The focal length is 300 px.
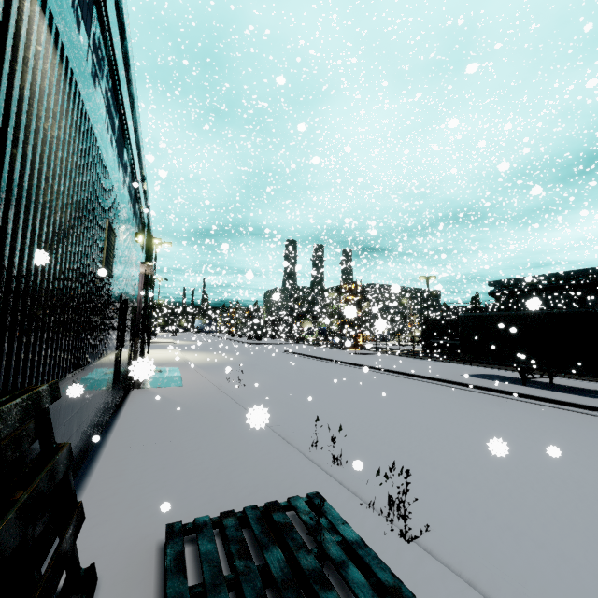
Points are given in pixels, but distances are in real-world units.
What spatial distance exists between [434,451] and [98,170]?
8.70m

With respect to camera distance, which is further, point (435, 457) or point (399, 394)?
point (399, 394)

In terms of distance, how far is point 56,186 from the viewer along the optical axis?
10.1 feet

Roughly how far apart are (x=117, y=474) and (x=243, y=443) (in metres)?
2.32

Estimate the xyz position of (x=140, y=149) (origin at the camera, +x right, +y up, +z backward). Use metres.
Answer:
(-4.84, 4.56, -9.14)

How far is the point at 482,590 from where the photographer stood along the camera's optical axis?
9.30ft

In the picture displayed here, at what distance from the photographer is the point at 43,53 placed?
2.58 meters

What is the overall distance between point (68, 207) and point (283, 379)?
45.2ft

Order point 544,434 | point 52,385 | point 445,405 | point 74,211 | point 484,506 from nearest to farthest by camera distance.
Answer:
point 52,385
point 74,211
point 484,506
point 544,434
point 445,405

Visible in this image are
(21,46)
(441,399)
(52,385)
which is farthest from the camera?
(441,399)

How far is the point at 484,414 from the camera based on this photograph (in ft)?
33.7

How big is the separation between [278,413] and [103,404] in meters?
4.95

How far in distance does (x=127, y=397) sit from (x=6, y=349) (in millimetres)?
8967

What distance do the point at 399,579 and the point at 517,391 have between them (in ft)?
44.9

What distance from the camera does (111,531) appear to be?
3.54m

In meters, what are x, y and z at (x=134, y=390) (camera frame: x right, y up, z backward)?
(-6.20, -3.42, -11.23)

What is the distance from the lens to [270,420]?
7.94 m

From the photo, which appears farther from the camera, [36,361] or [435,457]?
[435,457]

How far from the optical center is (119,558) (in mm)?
3127

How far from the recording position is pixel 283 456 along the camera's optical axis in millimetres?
5762

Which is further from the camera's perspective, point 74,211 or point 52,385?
point 74,211

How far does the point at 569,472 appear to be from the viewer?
6059mm

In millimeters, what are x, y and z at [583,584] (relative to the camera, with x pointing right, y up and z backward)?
(3135, -3146, -3295)
